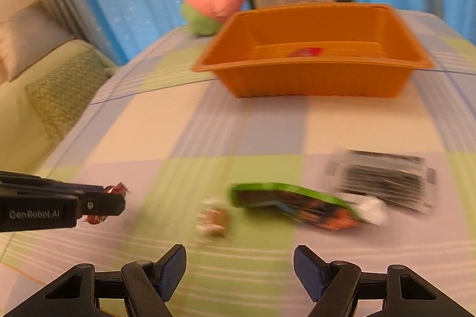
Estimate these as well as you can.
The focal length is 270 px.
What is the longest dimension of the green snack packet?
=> Probably 9.7 centimeters.
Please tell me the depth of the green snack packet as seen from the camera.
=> Its depth is about 18.3 centimeters.
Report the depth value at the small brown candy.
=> The small brown candy sits about 20.8 centimeters away.
